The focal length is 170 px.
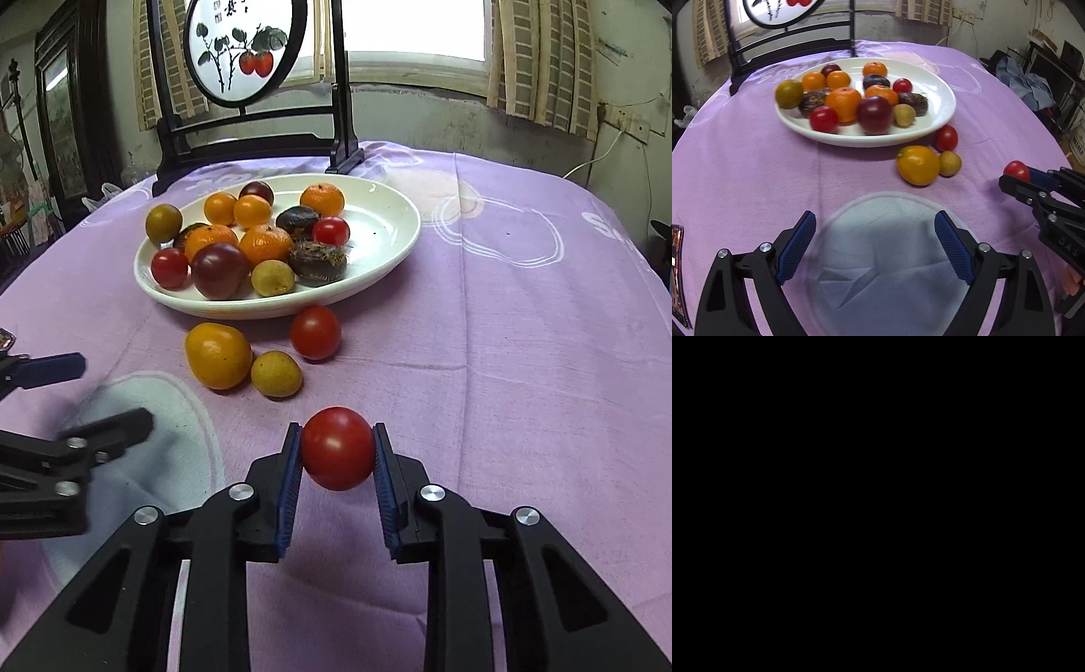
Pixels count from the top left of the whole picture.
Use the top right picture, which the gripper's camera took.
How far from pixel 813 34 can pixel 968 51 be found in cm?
107.5

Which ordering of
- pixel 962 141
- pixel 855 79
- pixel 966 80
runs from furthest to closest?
pixel 966 80 > pixel 855 79 > pixel 962 141

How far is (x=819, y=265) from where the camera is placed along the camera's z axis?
111 mm

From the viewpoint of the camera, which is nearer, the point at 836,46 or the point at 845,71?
the point at 845,71

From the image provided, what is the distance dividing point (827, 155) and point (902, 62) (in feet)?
0.814

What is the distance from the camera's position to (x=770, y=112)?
8.68 inches

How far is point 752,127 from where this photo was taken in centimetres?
19.9

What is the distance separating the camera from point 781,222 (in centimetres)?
12.8

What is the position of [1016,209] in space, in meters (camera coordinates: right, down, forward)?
(0.163, 0.049, 0.143)

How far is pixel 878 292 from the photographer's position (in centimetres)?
10.2

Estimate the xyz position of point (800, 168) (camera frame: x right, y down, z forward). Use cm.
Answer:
(-8.2, 0.0, 16.3)

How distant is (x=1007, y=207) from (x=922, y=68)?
10.50 inches

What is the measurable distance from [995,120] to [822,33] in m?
1.027

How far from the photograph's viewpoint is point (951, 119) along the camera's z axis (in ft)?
0.751

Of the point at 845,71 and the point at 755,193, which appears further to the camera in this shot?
the point at 845,71

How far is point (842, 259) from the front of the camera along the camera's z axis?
0.116 meters

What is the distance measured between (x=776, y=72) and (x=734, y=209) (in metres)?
0.360

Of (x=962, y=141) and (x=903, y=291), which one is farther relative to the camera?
(x=962, y=141)

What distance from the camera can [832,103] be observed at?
0.172 meters

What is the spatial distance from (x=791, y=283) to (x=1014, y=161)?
22.5 cm

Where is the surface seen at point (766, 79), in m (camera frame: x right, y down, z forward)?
(-0.269, -0.217, 0.298)

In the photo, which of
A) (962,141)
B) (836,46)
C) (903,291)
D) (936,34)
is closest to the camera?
(903,291)

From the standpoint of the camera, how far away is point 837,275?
0.353 ft
